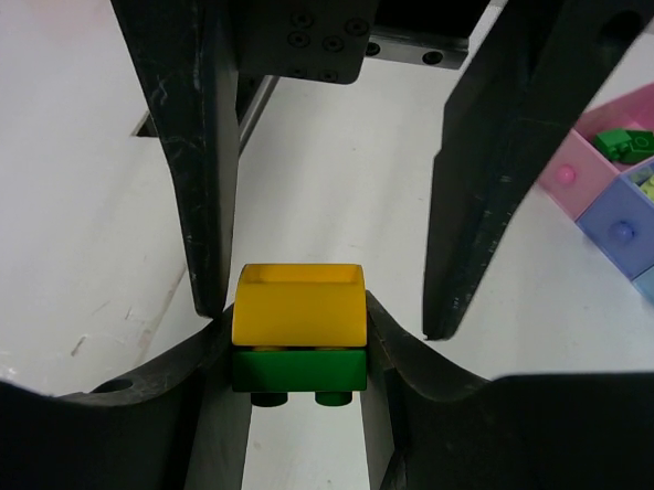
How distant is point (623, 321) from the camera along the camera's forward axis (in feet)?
1.277

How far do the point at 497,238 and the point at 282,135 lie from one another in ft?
1.371

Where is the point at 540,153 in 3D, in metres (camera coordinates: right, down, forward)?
(0.046, -0.020, 0.095)

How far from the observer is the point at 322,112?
1.685ft

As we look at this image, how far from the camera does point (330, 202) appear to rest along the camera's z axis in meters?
0.448

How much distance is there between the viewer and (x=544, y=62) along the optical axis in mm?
84

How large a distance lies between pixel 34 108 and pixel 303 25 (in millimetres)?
529

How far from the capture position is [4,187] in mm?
451

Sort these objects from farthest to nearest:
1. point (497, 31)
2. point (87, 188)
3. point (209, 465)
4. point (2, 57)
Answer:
1. point (2, 57)
2. point (87, 188)
3. point (497, 31)
4. point (209, 465)

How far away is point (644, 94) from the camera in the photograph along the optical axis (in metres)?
0.454

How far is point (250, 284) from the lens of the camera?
0.109 metres

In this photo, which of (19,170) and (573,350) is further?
(19,170)

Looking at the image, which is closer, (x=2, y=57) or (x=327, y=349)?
(x=327, y=349)

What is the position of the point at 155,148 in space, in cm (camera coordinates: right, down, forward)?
(-19.0, -10.7, 48.0)

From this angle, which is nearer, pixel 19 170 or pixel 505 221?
pixel 505 221

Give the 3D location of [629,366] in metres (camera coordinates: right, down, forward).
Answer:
(0.257, 0.104, 0.369)

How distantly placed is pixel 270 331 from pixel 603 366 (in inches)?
14.66

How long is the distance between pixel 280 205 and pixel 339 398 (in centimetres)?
34.7

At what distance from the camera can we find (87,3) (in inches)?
24.41

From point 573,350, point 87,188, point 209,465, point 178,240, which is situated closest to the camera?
point 209,465

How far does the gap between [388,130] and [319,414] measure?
1.037 ft

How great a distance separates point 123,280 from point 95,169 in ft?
0.479

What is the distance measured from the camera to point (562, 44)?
8.2 cm
